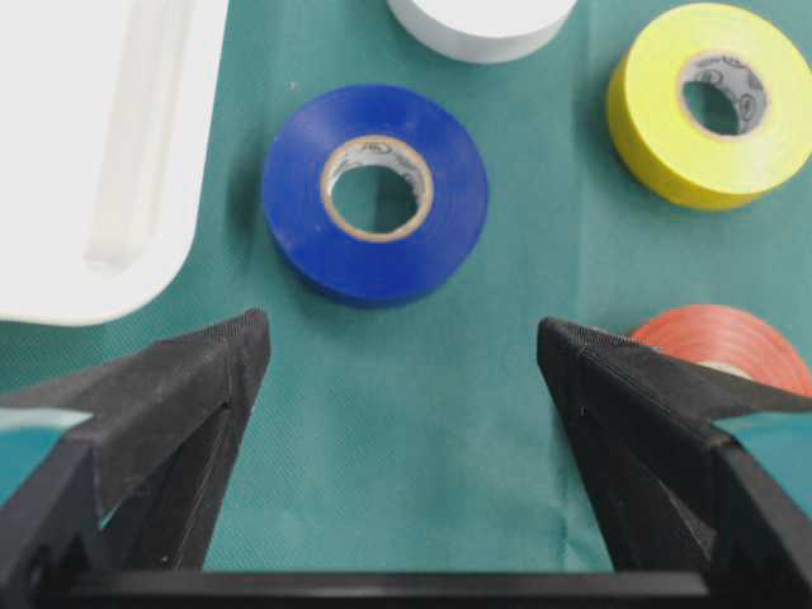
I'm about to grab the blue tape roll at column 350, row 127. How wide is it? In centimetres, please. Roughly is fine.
7
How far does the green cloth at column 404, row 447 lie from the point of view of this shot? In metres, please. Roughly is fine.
0.27
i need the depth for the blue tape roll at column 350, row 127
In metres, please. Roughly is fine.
0.27
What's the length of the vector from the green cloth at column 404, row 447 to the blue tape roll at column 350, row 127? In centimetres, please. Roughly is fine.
11
